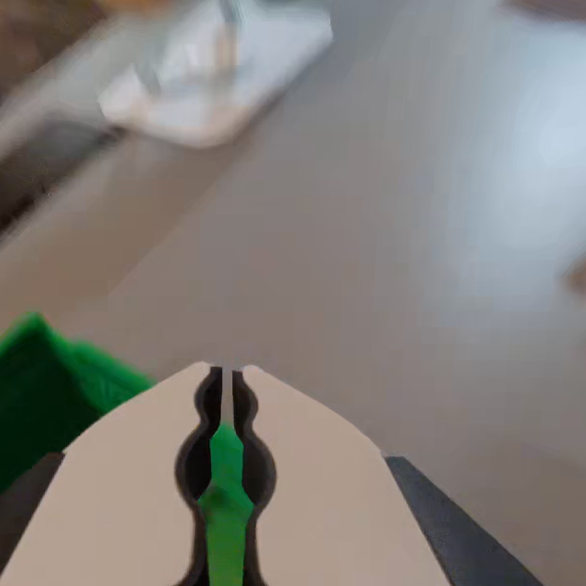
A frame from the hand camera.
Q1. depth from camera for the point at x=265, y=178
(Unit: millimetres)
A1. 482 millimetres.

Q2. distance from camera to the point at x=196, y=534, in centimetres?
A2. 7 centimetres.

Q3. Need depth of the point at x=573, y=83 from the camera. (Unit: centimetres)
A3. 52 centimetres.

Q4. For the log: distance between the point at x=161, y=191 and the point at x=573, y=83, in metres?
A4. 0.36 metres.

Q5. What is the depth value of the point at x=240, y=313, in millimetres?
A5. 382 millimetres.

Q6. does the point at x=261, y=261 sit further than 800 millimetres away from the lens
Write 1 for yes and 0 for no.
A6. 0

